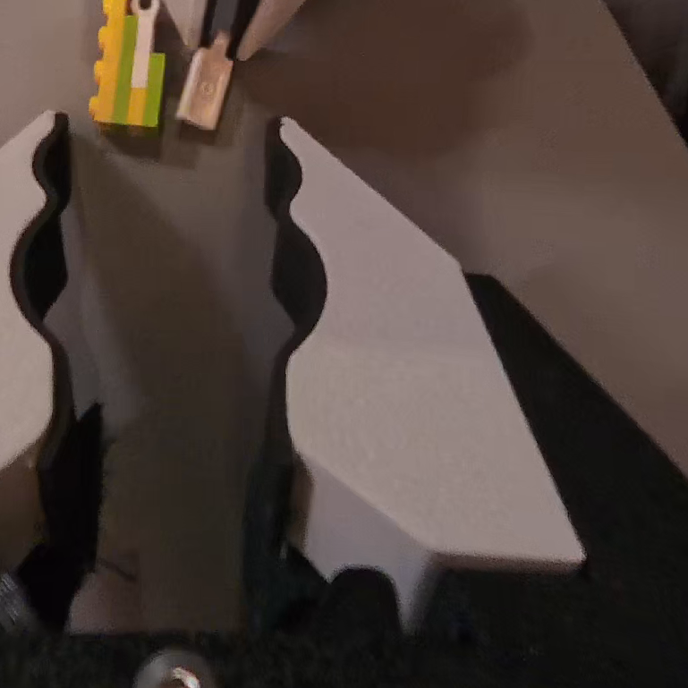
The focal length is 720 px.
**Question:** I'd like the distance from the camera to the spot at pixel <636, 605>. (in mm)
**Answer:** 72

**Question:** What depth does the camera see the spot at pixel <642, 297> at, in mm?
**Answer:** 168

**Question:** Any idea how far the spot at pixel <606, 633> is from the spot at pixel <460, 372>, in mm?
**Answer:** 27

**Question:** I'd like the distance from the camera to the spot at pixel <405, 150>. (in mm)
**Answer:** 157

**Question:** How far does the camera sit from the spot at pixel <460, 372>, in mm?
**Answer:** 87

